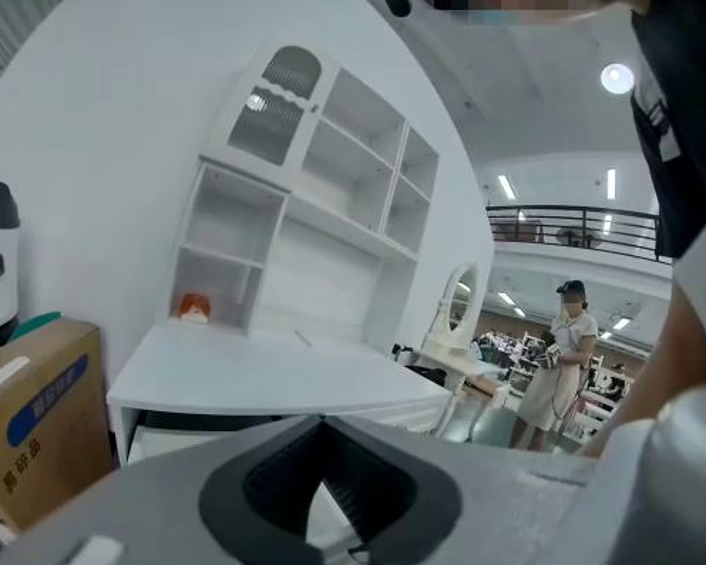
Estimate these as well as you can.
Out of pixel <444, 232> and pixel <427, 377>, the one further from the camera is pixel <444, 232>.
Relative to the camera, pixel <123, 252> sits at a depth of 40 centimeters.
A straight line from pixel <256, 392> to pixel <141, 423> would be 29 centimeters long.
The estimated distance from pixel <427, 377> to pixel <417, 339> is 46 centimeters.
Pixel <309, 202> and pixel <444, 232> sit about 122 centimeters from each other.
